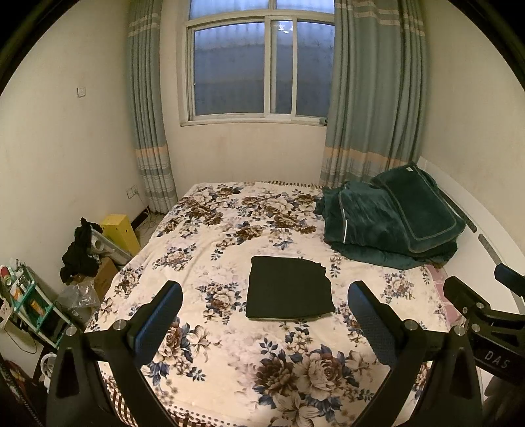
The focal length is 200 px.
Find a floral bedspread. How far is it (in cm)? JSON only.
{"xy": [230, 236], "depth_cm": 108.0}
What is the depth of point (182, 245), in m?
1.023
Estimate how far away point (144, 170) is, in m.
1.778
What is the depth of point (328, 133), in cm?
141.0
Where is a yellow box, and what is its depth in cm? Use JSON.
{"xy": [120, 230], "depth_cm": 138.1}
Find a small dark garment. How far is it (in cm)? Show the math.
Pixel: (289, 287)
Edges: (248, 287), (331, 289)
Apparent size = √((331 − 248)² + (289 − 287)²) = 83 px
Actual size ≈ 31.3 cm
Distance = focal length × actual size ÷ apparent size = 200 × 31.3 ÷ 83 = 75.4 cm
